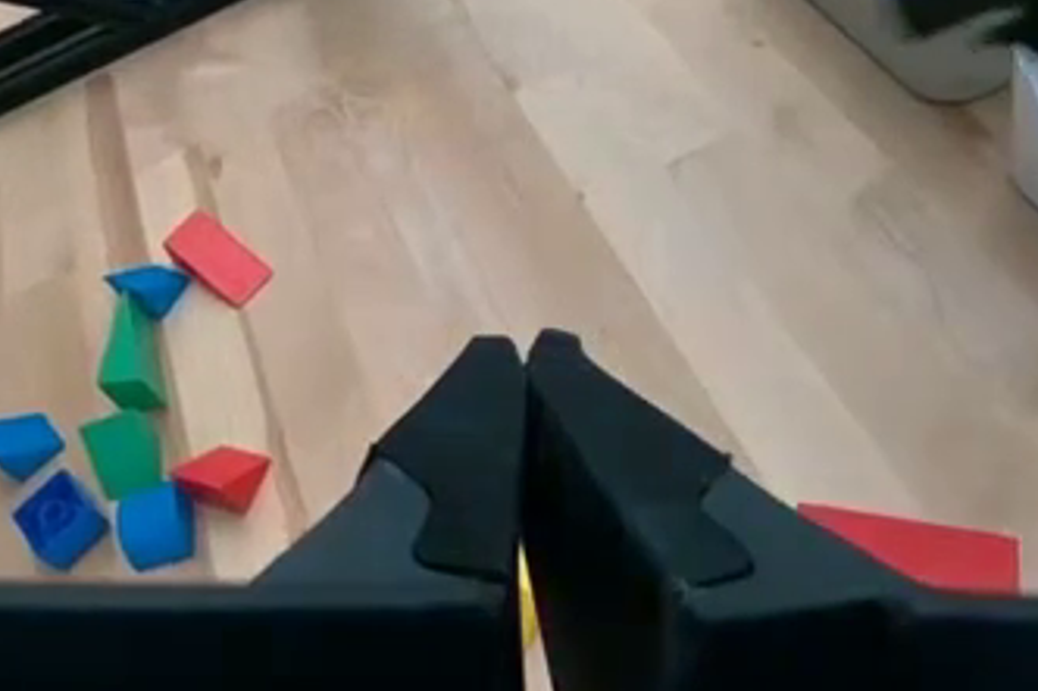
Imagine sliding the small blue block near (57, 517) to where the green block near (120, 439) is: how far left/right, up/down and forward/back does it go, by the camera's axes? Answer in mm.
right 26 millimetres, then up 34 millimetres, then forward 15 millimetres
Is the width of the small blue block near (57, 517) small enough for fingers that open to 20 millimetres? Reply YES or NO.
NO
